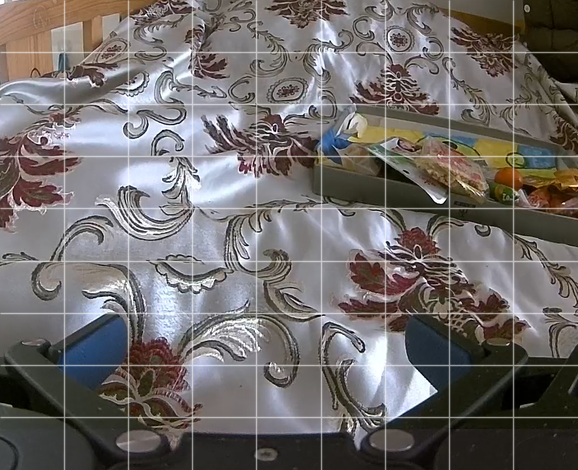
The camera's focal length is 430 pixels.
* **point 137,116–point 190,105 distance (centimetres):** 13.4
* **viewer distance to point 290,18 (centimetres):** 76.5
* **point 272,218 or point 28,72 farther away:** point 28,72
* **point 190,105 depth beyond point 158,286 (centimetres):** 28.9
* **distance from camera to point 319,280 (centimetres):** 33.8
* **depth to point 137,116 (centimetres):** 40.5
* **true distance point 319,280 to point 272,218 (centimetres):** 7.8
